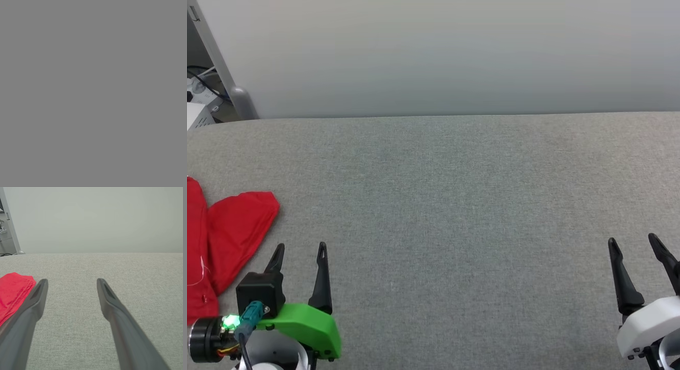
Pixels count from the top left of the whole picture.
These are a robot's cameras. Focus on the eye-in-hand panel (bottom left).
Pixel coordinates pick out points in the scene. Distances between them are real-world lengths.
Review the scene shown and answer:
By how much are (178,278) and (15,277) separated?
0.40m

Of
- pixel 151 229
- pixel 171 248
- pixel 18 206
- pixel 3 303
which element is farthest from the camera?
pixel 171 248

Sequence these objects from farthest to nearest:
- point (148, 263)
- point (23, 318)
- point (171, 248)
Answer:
point (171, 248), point (148, 263), point (23, 318)

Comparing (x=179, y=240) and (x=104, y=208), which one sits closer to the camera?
(x=104, y=208)

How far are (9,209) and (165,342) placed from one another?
72.7cm

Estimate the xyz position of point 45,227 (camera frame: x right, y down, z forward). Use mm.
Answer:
(-228, -262, 588)

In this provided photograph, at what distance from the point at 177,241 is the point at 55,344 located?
0.77 m

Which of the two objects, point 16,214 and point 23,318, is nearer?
point 23,318

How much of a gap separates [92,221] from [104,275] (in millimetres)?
369

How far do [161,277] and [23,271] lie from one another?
0.38 meters

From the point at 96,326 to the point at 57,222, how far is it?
1.748 feet

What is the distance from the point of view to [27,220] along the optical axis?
0.56m

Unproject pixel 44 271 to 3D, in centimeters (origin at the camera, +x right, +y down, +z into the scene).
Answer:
(-13.1, -2.0, 33.5)

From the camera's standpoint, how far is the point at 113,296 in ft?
0.29

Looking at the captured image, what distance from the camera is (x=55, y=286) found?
0.954ft

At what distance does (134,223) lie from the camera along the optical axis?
2.035ft

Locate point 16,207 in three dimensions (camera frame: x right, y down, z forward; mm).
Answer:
(-346, -338, 513)

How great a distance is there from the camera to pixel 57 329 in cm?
21.5

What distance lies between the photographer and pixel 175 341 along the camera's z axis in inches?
8.91

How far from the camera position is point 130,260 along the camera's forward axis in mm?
418

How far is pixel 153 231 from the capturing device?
656 millimetres

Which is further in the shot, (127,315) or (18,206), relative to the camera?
(18,206)

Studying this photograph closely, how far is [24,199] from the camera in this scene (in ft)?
1.63
